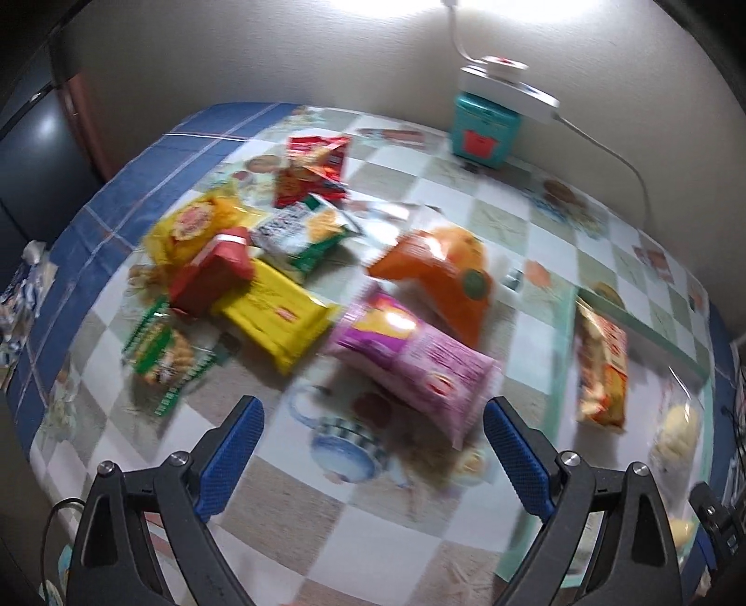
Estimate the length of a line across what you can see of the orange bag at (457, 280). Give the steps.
Physical span ≈ 7.7 cm
Edges: (399, 238), (489, 304)
Span in the image = sqrt((489 - 399)^2 + (304 - 238)^2) = 112 px
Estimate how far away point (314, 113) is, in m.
0.369
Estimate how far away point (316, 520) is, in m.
0.145
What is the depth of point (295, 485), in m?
0.155
